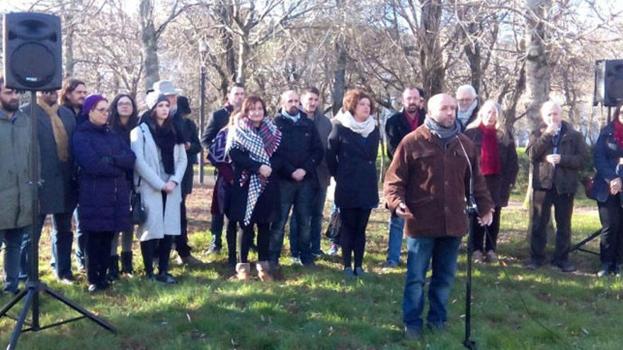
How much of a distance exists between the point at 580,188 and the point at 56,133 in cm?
1721

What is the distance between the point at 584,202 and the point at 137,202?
15003 mm

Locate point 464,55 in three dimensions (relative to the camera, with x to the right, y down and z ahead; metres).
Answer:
(4.45, -3.47, 19.66)

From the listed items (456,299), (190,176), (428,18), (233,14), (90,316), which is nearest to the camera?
(90,316)

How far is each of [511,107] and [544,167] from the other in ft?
42.3

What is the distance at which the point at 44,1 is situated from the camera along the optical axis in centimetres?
1357

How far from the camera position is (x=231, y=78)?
2097 centimetres

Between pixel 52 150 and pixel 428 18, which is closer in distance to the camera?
pixel 52 150

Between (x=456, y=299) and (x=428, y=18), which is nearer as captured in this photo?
(x=456, y=299)

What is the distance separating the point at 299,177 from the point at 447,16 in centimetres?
856

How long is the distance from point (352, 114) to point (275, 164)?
1.01 metres

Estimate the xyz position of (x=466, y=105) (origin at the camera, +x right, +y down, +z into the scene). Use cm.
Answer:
(189, -86, 827)

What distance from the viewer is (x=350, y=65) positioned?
2109 centimetres

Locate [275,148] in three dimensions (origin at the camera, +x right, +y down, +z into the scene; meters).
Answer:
(-0.38, -0.28, 7.14)

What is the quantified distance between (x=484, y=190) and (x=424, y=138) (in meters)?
0.72

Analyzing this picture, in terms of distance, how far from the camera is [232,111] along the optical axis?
8.38m

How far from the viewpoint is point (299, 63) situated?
2133cm

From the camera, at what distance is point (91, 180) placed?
6.36m

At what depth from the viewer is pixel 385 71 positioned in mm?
20109

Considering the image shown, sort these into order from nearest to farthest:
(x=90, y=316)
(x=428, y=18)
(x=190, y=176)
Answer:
1. (x=90, y=316)
2. (x=190, y=176)
3. (x=428, y=18)

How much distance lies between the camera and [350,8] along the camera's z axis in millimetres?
14125

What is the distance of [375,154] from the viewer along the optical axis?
289 inches

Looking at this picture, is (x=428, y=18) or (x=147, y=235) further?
(x=428, y=18)
